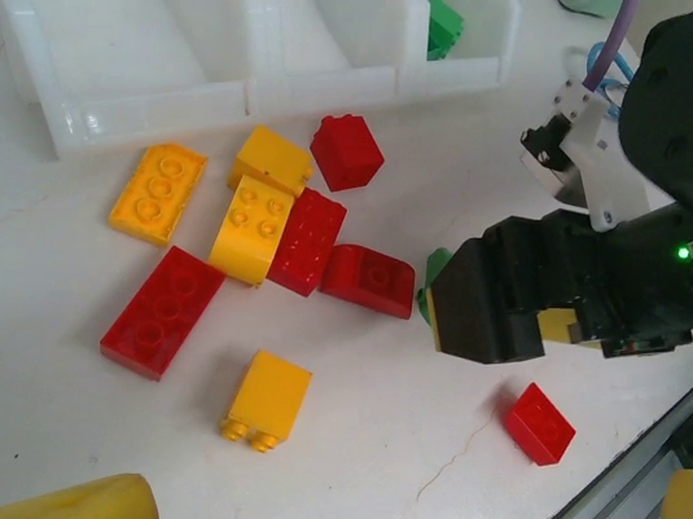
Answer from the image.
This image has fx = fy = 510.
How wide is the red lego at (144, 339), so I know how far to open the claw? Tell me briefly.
It's about 3.1 cm across.
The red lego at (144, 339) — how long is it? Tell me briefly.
It comes to about 6.4 cm.
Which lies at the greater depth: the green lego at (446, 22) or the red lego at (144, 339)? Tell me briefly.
The green lego.
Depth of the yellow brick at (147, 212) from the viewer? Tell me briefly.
I'd say 28.0 cm.
